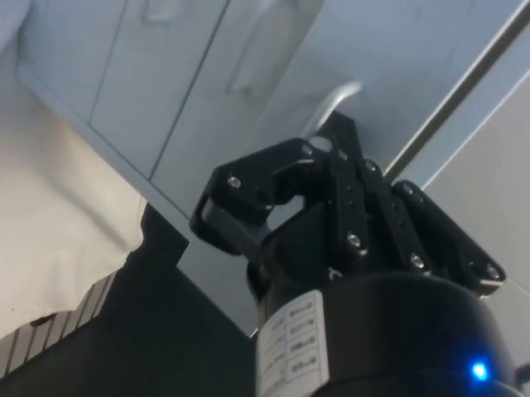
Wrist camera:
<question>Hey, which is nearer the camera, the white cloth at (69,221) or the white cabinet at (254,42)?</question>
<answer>The white cabinet, I think.</answer>
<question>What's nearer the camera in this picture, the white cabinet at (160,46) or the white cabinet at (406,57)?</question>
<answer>It looks like the white cabinet at (406,57) is nearer.</answer>
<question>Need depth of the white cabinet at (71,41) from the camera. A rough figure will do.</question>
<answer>It's 0.41 m away.</answer>
